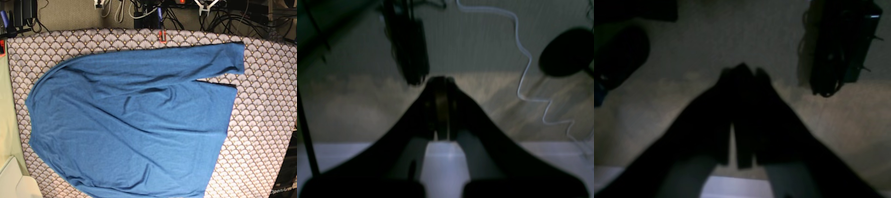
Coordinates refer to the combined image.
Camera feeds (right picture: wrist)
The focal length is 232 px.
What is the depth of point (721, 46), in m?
0.69
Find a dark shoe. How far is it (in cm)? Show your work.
Pixel: (621, 54)
Opposite edges: (597, 79), (646, 32)
Size in pixels = sqrt((646 - 597)**2 + (79 - 32)**2) = 68 px
Real size ~ 19.0 cm
Depth = focal length * real size / size in pixels = 232 * 19.0 / 68 = 64.8 cm
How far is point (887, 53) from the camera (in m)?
0.67
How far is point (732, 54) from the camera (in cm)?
69.9
